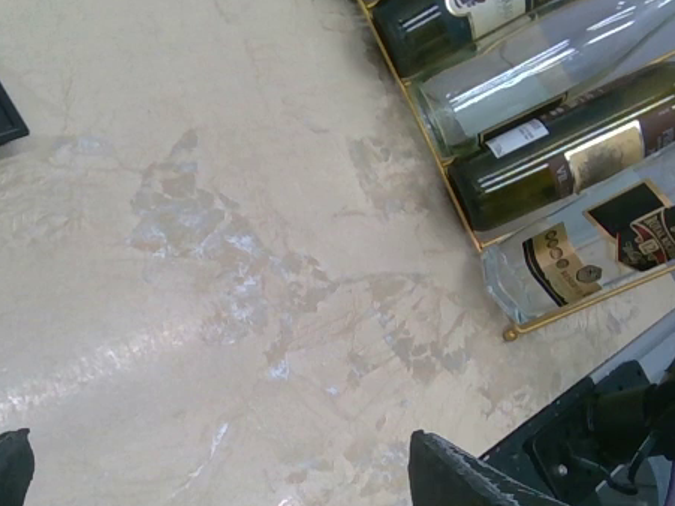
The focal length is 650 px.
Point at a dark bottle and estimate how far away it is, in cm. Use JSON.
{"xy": [590, 139], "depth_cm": 52.7}
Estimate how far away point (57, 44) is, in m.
0.468
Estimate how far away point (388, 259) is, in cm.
55.7
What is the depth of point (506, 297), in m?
0.576
